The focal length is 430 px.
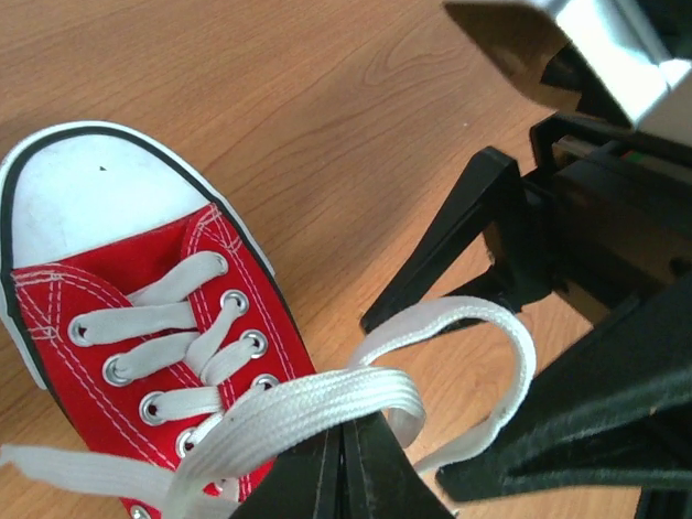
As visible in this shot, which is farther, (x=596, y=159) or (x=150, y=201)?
(x=150, y=201)

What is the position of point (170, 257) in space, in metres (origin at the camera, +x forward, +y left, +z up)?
(0.151, 0.062, 0.001)

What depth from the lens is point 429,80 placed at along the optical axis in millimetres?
305

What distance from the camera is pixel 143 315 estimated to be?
13.5 cm

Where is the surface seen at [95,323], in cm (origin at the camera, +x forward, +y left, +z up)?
(12.9, 7.6, -1.9)

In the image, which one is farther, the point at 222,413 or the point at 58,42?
the point at 58,42

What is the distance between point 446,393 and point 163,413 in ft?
0.51

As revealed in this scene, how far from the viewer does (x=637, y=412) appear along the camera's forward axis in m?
0.09

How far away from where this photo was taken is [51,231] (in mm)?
132

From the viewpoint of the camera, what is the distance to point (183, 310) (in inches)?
5.65

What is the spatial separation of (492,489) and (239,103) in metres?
0.21

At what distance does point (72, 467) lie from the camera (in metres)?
0.13

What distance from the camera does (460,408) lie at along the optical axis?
9.31 inches

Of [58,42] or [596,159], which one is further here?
[58,42]

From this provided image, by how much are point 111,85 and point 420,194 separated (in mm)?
176

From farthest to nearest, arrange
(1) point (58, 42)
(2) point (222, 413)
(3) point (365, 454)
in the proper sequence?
(1) point (58, 42) > (2) point (222, 413) > (3) point (365, 454)

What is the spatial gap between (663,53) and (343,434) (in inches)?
3.43

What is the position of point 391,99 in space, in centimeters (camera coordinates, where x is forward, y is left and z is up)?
(28.2, -3.0, 10.5)

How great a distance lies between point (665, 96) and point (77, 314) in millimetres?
160

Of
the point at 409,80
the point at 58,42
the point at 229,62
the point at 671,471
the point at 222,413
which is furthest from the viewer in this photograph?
the point at 409,80

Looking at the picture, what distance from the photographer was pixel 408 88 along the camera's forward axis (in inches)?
11.53

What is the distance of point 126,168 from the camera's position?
5.81 inches

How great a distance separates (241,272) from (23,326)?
0.07 meters
